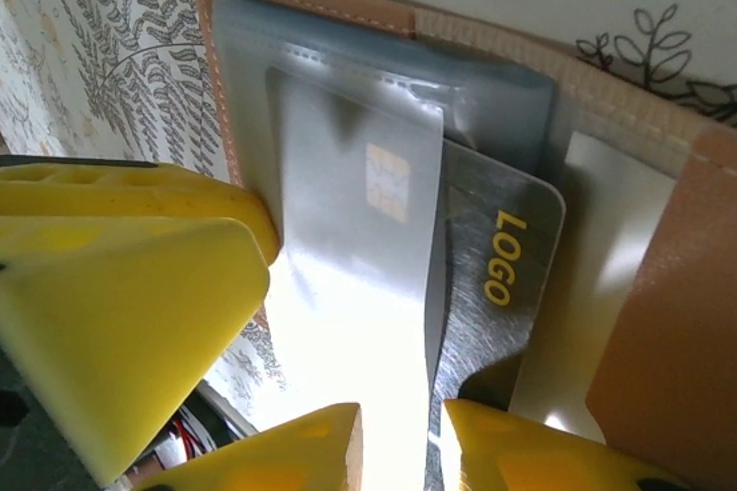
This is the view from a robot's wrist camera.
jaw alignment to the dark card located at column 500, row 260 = Right by 1.4 centimeters, up by 3.5 centimeters
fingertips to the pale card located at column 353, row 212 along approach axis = 1.7 centimeters
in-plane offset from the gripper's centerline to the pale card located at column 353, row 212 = Left by 0.9 centimeters, up by 3.4 centimeters
